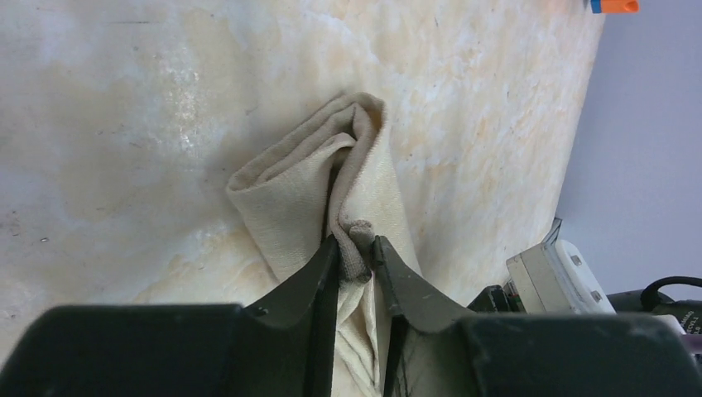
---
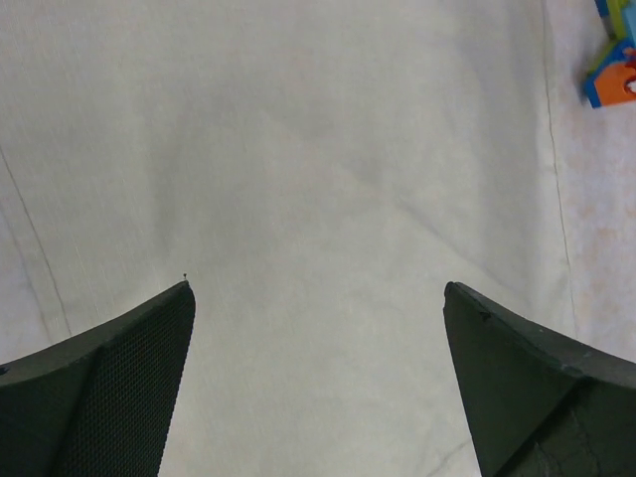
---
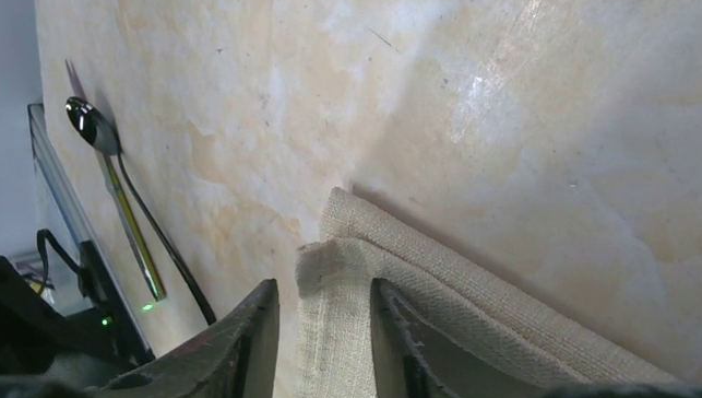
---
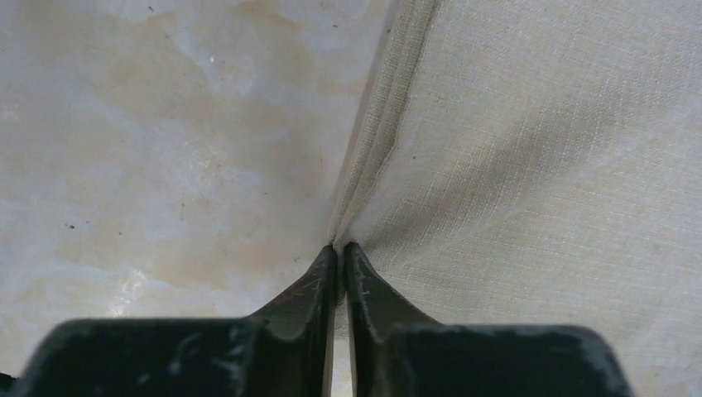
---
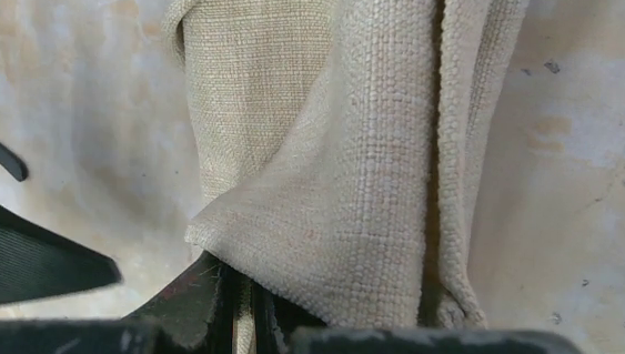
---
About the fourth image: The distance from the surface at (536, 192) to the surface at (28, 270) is 21 centimeters.
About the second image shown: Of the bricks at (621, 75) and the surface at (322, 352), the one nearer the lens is the surface at (322, 352).
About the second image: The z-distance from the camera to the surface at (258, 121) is 28 centimeters.
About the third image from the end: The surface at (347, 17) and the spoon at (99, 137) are 26 centimeters apart.
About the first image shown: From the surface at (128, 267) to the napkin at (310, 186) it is 7 centimeters.
